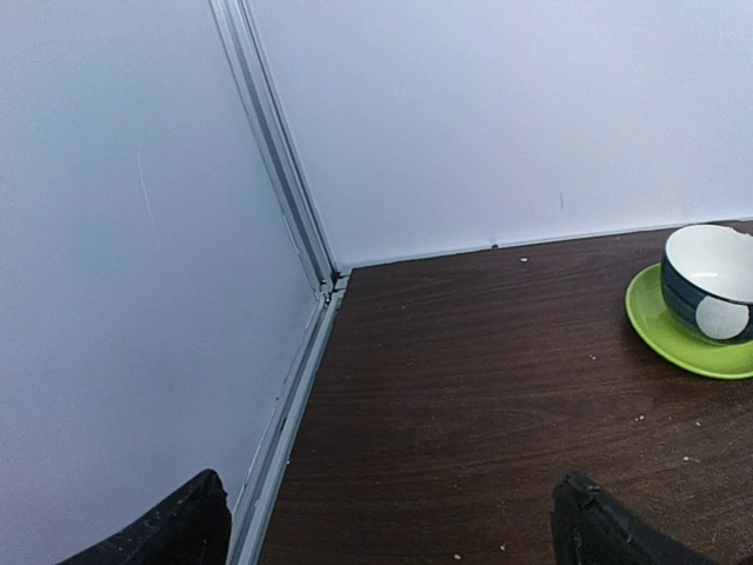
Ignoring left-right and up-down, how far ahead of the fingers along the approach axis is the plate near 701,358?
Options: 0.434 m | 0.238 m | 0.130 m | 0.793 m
0.130 m
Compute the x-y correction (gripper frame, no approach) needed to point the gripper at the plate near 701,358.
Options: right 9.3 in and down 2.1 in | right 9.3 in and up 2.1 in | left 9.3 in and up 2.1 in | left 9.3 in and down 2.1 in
right 9.3 in and down 2.1 in
